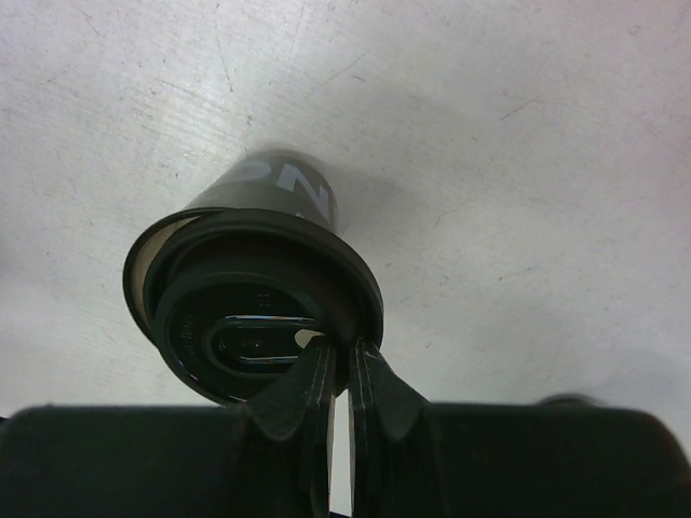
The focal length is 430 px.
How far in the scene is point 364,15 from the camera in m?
0.193

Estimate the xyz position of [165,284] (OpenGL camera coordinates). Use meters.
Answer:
(-0.062, -0.009, -0.149)

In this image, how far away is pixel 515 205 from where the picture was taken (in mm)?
243

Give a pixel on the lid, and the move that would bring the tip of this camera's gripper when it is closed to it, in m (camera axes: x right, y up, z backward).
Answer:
(254, 325), offset (-0.027, -0.004, 0.007)

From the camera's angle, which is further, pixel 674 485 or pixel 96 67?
pixel 96 67

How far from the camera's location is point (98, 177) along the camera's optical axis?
0.783 ft

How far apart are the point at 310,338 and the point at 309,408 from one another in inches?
2.45

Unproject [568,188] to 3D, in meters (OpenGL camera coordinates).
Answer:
(0.126, 0.039, -0.236)

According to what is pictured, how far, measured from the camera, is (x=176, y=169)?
9.26 inches

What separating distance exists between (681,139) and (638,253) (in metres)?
0.070

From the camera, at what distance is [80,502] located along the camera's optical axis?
0.027m

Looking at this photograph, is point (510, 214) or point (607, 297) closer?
point (510, 214)

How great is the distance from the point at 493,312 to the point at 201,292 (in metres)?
0.210

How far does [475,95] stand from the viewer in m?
0.211

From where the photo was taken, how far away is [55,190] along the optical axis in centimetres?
24.4

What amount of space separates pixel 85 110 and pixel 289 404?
21.7 centimetres

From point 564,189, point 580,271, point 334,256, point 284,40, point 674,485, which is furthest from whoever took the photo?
point 580,271

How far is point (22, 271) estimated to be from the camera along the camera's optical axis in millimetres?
276
